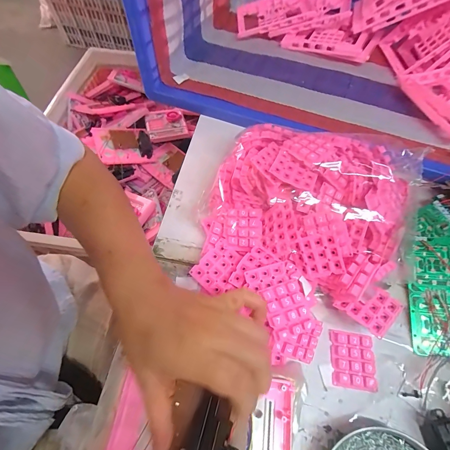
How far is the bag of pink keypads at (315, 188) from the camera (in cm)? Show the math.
Edge pixels: (220, 168), (405, 233)
Actual size: about 26.4 cm
Apparent size = sqrt((405 - 220)^2 + (233 - 168)^2) = 196 px
Focal length: about 270 px
Depth = focal length * actual size / apparent size = 270 * 26.4 / 196 = 36.4 cm
